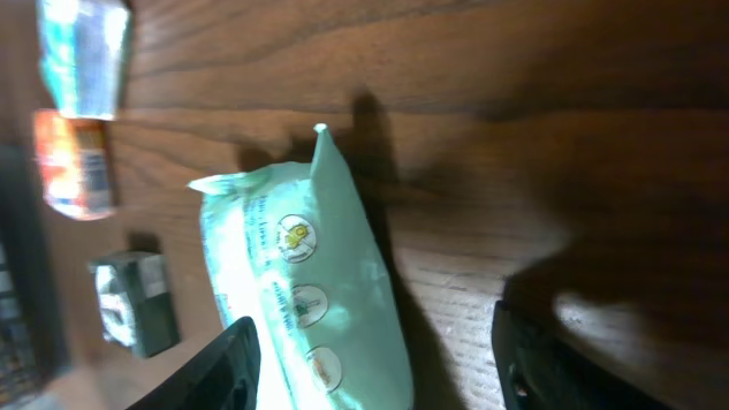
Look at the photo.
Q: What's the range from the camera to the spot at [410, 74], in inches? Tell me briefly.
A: The camera sees the spot at [410, 74] at a depth of 4 in.
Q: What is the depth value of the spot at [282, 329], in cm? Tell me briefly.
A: Along the camera's viewing axis, the spot at [282, 329] is 10 cm out.
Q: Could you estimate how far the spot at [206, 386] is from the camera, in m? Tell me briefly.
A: Relative to the camera, the spot at [206, 386] sits at a depth of 0.06 m.
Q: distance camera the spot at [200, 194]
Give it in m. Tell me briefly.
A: The depth of the spot at [200, 194] is 0.19 m.
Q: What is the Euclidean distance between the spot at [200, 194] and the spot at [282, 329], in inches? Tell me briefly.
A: Taking depth into account, the spot at [200, 194] and the spot at [282, 329] are 4 in apart.
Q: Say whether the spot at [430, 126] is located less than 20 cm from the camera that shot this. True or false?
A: true
